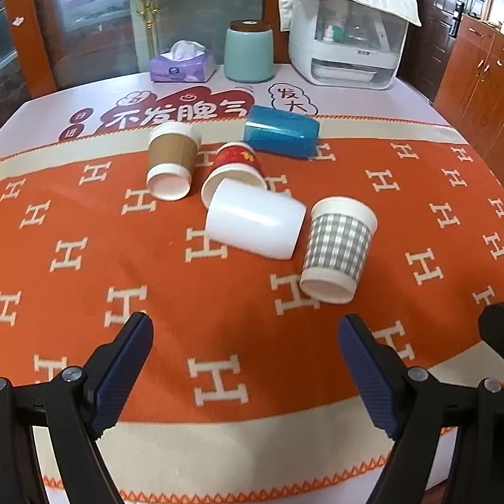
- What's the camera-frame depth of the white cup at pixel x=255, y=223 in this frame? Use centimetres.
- I'd say 28.2cm.
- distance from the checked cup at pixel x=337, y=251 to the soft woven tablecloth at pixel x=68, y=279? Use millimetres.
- About 293mm apart.
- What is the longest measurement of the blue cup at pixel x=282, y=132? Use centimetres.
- I'd say 10.4cm.
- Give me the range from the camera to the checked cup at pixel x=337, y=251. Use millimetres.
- About 250mm from the camera.
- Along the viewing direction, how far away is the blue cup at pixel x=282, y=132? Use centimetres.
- About 38.2cm.
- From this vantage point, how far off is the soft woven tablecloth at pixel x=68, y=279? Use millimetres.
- Close to 284mm.
